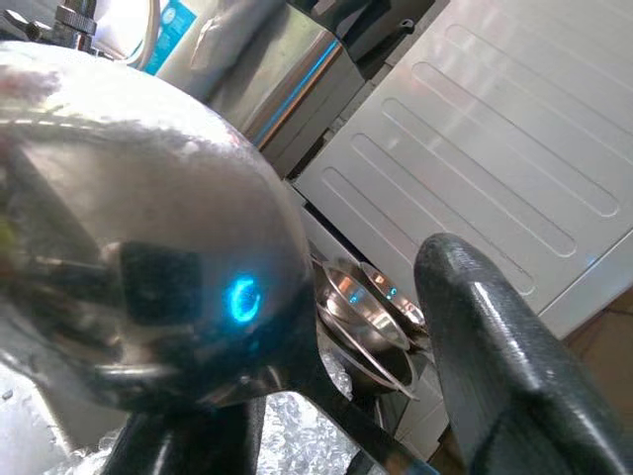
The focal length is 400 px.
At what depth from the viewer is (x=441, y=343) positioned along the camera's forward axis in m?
0.077

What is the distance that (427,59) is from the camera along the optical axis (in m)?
0.686

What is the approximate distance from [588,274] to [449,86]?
375 millimetres

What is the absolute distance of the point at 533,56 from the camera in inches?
24.91

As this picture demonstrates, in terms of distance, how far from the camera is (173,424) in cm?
6.3

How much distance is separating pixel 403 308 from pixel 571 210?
30.3 cm

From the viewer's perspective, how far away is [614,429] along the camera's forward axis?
0.048 m

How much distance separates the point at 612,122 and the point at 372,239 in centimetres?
41.1

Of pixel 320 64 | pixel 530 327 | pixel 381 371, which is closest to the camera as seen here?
pixel 530 327

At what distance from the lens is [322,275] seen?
1.322 ft

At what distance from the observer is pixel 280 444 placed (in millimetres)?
173

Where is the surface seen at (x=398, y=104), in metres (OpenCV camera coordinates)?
(0.142, -0.229, 0.701)

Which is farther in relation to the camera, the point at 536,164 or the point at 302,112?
the point at 536,164

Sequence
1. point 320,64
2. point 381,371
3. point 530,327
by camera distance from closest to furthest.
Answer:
point 530,327 → point 381,371 → point 320,64

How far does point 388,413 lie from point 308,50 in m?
0.380

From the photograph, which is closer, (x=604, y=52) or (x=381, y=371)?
(x=381, y=371)

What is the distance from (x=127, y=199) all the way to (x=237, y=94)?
0.430 metres

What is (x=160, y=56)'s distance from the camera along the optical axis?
454 mm

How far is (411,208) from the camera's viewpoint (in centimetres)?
68.4

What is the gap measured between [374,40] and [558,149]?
0.353 m

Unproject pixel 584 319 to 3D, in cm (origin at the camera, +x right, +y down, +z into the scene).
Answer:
(40.6, 13.3, 59.1)

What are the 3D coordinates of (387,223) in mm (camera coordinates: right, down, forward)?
(121, -17, 693)

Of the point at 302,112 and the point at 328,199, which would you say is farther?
the point at 328,199
